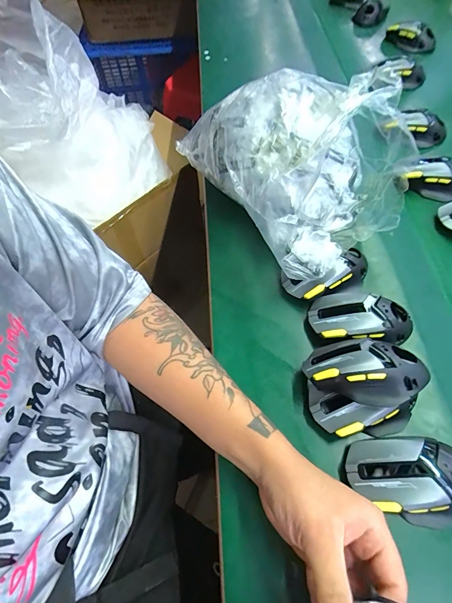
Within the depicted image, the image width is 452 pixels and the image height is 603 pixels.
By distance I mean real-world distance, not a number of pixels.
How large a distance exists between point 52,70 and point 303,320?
2.241 ft

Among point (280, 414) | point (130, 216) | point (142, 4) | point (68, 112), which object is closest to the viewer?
point (280, 414)

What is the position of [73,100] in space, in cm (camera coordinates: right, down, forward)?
(-30.7, -40.5, 66.8)

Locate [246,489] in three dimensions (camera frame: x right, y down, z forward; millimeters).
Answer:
(20, 184, 325)

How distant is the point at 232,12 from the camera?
0.889 m

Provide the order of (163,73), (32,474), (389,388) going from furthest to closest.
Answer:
(163,73)
(389,388)
(32,474)

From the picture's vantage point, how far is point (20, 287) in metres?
0.251

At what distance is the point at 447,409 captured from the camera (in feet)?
1.137

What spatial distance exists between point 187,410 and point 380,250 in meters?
0.334

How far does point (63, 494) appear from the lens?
286 millimetres

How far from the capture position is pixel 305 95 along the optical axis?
43.9 cm

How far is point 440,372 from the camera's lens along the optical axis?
37.2 centimetres

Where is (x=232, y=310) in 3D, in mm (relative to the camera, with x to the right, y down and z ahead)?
(9, 12, 438)

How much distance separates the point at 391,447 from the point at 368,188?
32.5 centimetres

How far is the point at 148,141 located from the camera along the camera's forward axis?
0.856 meters

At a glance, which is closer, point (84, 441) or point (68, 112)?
point (84, 441)

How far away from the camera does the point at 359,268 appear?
1.393ft

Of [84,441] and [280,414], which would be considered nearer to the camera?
[84,441]

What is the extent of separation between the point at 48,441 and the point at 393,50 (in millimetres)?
956

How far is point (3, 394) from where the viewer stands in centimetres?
23.6

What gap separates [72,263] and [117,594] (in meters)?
0.348

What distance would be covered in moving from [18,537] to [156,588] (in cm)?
22.0
